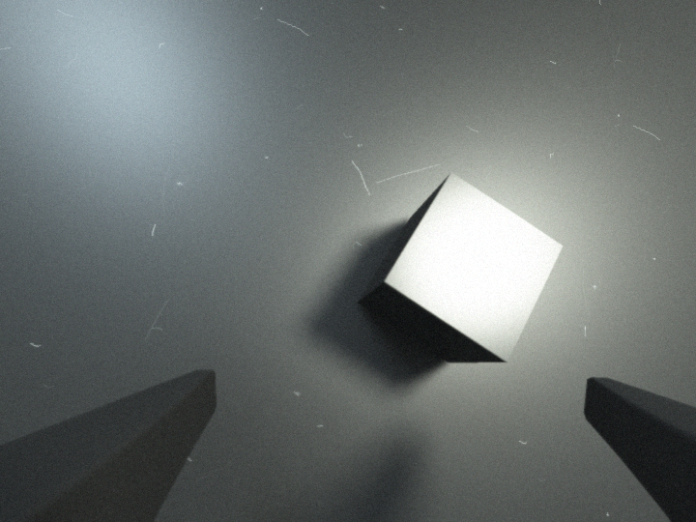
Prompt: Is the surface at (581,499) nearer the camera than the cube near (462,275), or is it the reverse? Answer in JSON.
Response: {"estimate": "cube near (462,275)"}

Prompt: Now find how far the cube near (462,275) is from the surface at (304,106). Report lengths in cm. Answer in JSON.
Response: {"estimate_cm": 9.9}

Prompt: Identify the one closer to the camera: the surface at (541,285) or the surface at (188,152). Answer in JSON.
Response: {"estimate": "surface at (541,285)"}

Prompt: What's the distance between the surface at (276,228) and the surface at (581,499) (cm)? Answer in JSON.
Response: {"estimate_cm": 14.9}

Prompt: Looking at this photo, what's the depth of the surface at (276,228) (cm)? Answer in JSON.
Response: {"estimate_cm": 15.9}

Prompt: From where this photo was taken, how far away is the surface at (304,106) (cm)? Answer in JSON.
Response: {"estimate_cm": 17.3}

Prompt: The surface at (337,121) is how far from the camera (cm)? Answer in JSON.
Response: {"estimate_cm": 17.4}

